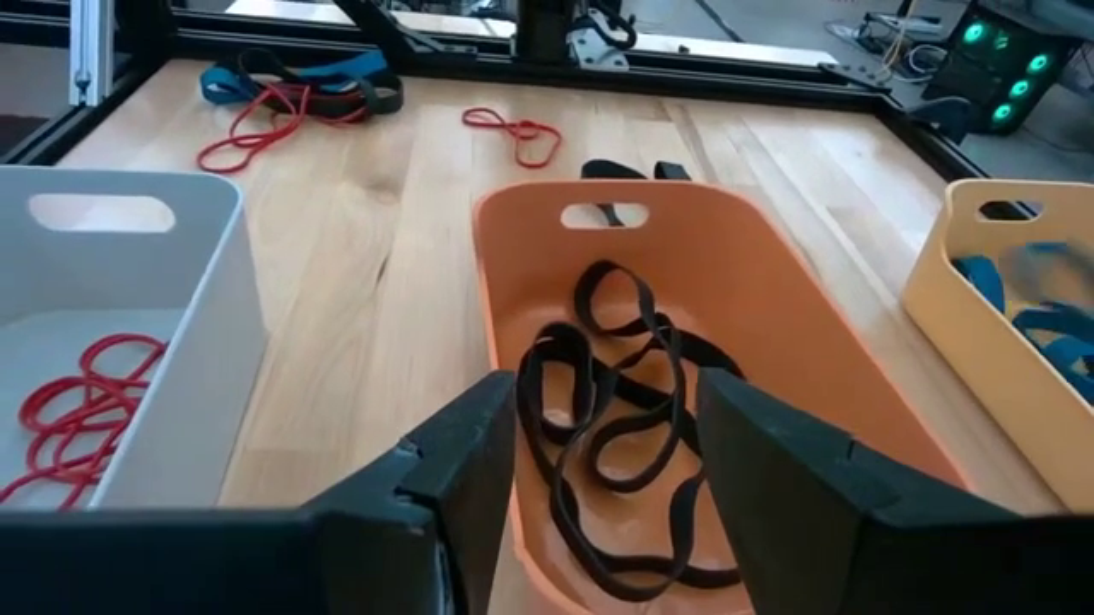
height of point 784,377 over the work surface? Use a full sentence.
Measured up from the work surface, point 784,377 is at 37 millimetres.
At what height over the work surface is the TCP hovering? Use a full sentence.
To bring its tips level with the work surface, the hand must descend 136 millimetres.
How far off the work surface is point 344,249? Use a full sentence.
Measured up from the work surface, point 344,249 is at 0 millimetres.
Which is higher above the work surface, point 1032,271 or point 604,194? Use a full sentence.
The one that's higher is point 604,194.
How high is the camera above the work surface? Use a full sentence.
The lens's height over the work surface is 224 millimetres.
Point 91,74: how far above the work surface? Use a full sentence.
Point 91,74 is 19 millimetres above the work surface.
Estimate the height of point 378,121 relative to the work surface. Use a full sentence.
Point 378,121 is 0 millimetres above the work surface.
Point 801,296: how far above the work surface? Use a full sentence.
Point 801,296 is 69 millimetres above the work surface.
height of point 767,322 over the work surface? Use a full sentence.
Relative to the work surface, the height of point 767,322 is 45 millimetres.
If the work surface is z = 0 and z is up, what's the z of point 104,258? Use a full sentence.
Point 104,258 is 36 millimetres above the work surface.
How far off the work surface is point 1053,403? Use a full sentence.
Measured up from the work surface, point 1053,403 is at 39 millimetres.
